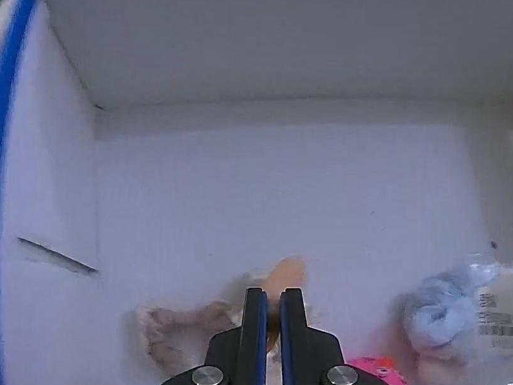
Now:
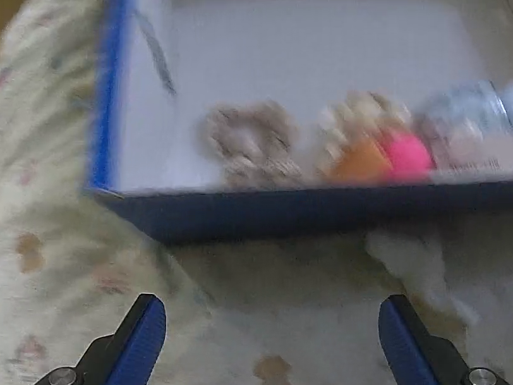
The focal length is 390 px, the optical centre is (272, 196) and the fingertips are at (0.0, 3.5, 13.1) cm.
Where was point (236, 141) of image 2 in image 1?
[172, 353]
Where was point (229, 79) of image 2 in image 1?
[168, 248]
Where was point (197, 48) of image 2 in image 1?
[126, 203]
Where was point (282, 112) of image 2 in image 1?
[229, 309]
